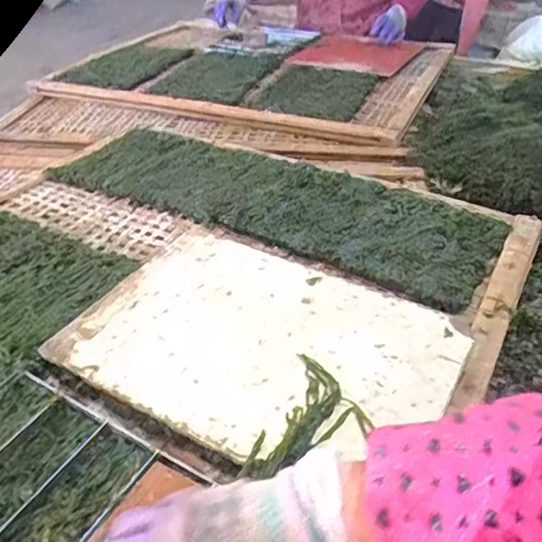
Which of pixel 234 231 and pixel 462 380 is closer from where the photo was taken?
pixel 462 380

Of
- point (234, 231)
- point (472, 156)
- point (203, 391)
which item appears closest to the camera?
point (203, 391)

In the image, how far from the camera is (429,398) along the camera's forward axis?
0.510 metres

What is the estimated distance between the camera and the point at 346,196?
83.3 cm

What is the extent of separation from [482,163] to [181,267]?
0.583m

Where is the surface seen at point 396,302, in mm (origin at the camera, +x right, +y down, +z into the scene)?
(142, 36, 619)

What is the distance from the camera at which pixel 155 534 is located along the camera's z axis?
11.86 inches

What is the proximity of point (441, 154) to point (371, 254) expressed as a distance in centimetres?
46.6

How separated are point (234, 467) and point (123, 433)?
0.105 m

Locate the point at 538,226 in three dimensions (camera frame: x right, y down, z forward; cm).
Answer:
(39.3, -6.6, 80.3)

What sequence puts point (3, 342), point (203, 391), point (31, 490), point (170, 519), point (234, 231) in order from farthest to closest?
point (234, 231), point (3, 342), point (203, 391), point (31, 490), point (170, 519)

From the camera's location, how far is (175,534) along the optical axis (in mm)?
297

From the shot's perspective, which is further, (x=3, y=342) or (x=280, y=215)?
(x=280, y=215)

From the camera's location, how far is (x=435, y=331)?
582 millimetres

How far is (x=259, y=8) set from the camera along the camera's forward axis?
2.451 m

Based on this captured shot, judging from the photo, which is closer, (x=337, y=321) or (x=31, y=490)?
(x=31, y=490)

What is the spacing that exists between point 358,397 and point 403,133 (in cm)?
78.9

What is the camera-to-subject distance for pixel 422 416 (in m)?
0.500

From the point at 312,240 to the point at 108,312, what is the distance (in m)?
0.276

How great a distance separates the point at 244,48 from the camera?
1521mm

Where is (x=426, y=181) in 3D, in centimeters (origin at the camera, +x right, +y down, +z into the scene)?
(27.9, -16.1, 98.4)

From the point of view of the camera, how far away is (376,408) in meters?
0.504

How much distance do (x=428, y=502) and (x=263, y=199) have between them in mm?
579
